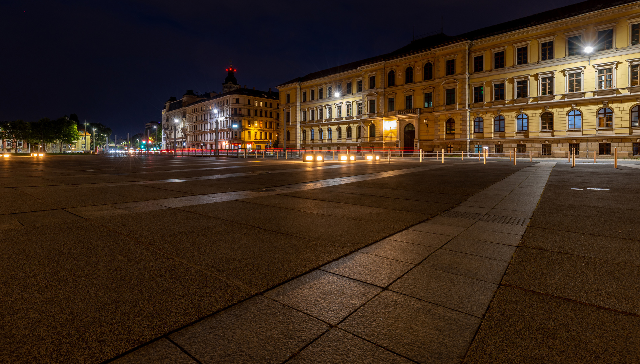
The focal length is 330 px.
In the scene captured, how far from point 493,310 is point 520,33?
49.8 metres

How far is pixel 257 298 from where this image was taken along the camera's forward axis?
274 centimetres

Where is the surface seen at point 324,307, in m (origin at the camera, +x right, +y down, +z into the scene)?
(0.04, 1.00, 2.60)

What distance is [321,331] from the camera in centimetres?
227

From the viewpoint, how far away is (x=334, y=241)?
447cm

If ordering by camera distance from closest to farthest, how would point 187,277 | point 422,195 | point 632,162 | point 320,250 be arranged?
point 187,277 → point 320,250 → point 422,195 → point 632,162

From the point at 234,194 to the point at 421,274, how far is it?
656cm

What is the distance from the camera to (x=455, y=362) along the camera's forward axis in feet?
6.37

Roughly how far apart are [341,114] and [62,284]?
62160 millimetres

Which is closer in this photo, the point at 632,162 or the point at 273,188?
the point at 273,188

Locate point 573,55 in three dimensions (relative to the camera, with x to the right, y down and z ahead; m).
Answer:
(29.70, -14.80, 38.22)

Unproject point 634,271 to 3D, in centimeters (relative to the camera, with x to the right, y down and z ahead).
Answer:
(323, 92, 335)

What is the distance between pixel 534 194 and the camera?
886 cm

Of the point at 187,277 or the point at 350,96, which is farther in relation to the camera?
the point at 350,96

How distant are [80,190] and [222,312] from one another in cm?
969

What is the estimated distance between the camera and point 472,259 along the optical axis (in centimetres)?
377

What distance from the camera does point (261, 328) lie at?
2.29 metres

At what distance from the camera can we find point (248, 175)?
50.6ft

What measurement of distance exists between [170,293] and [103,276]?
878 millimetres

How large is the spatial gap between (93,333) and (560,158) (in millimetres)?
46097

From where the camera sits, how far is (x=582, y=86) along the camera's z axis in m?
37.6

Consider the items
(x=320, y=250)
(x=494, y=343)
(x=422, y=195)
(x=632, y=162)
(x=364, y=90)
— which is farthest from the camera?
(x=364, y=90)

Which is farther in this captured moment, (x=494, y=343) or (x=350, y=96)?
(x=350, y=96)
